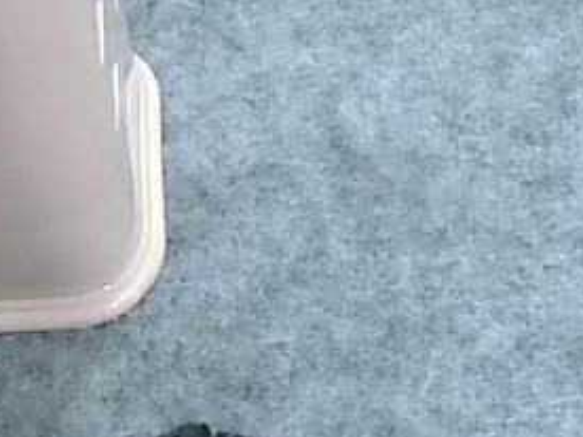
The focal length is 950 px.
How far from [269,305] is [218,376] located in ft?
0.060

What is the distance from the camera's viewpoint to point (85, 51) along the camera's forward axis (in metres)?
0.136

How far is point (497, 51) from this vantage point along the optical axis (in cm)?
22.7

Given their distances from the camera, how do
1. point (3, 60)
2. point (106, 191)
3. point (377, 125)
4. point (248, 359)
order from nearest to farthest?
point (3, 60)
point (106, 191)
point (248, 359)
point (377, 125)

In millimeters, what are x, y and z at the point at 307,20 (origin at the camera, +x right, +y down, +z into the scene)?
(4, -48, 231)

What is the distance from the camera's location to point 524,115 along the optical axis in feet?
0.711

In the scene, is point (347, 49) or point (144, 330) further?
point (347, 49)

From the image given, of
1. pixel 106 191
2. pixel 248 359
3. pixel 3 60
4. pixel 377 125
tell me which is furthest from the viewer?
pixel 377 125

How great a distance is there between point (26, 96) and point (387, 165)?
96mm

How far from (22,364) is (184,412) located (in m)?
0.034

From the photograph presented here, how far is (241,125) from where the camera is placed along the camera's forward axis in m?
0.214

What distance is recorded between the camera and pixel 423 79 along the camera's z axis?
222mm

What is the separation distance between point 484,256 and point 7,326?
9.7 centimetres

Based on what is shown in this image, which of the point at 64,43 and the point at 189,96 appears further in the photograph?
the point at 189,96

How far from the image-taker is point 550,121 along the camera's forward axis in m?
0.216

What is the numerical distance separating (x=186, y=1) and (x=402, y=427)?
11.8cm

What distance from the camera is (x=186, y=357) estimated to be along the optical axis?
0.184 meters

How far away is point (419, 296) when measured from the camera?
0.629 feet

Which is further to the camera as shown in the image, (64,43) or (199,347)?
(199,347)

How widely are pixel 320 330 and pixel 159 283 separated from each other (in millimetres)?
34

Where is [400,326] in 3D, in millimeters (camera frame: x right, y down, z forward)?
(22, 21, 188)

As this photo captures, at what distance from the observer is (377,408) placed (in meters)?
0.179

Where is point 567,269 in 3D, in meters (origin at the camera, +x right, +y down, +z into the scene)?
(0.056, 0.010, 0.196)
